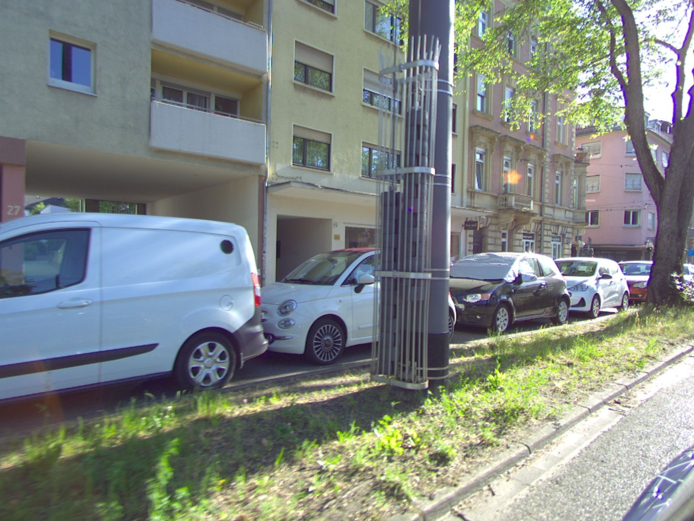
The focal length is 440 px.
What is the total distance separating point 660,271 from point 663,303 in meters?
0.79

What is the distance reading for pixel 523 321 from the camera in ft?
31.8

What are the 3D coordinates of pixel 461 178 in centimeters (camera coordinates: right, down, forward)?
(545, -377, 2152)

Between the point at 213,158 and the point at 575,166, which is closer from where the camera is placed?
the point at 213,158

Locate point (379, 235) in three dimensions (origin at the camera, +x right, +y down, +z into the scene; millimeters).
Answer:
(297, -228, 4144)

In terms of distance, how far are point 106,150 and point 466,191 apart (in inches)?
633

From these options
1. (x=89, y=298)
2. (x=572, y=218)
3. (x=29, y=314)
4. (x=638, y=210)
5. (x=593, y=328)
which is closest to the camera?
(x=29, y=314)

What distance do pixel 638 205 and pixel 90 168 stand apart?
1720 inches

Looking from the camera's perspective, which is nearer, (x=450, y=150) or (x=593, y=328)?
(x=450, y=150)

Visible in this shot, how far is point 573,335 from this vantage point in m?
7.76

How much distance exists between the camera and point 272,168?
47.0 feet

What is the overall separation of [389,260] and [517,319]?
6541 millimetres

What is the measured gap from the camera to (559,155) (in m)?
28.0

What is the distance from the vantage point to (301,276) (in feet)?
20.2

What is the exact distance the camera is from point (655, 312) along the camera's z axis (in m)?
10.1

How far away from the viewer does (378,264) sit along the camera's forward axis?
4154 millimetres

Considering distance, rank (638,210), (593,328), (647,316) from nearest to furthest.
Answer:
(593,328)
(647,316)
(638,210)

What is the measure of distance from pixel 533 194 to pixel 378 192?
2276 centimetres

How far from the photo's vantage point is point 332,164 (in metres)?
16.1

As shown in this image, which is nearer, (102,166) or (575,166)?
(102,166)

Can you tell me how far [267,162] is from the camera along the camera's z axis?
45.6 feet

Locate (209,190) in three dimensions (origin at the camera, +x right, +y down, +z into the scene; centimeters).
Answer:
(-537, -261, 1684)

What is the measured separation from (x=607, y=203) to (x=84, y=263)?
45954 mm
